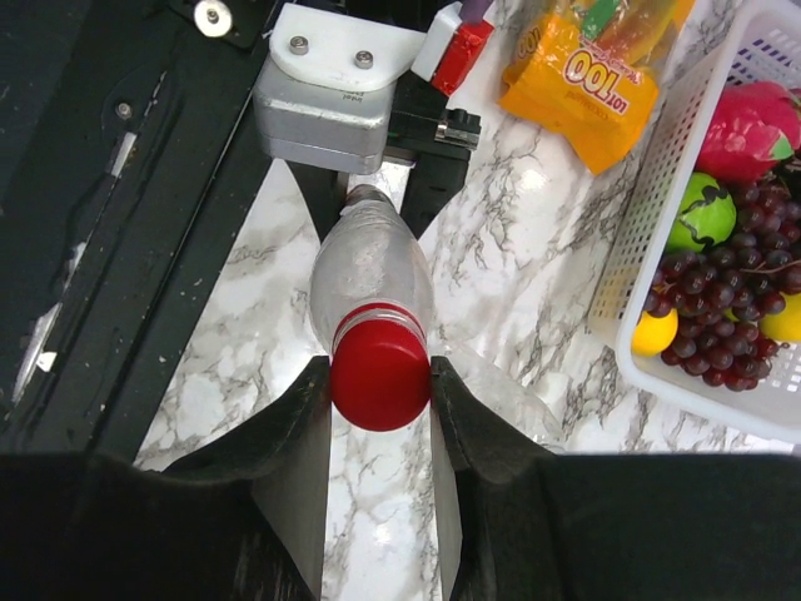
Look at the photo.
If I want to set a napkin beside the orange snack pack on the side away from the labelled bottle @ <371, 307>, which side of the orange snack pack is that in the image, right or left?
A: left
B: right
B
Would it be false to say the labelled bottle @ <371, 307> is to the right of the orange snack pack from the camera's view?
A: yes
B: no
A
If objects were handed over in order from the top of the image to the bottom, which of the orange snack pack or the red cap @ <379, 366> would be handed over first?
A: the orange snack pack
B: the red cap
A
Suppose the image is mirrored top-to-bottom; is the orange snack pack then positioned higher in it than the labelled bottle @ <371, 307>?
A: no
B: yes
A
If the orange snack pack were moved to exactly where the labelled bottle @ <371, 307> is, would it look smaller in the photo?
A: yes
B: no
B
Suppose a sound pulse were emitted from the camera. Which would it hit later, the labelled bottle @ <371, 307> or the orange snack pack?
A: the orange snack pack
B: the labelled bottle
A
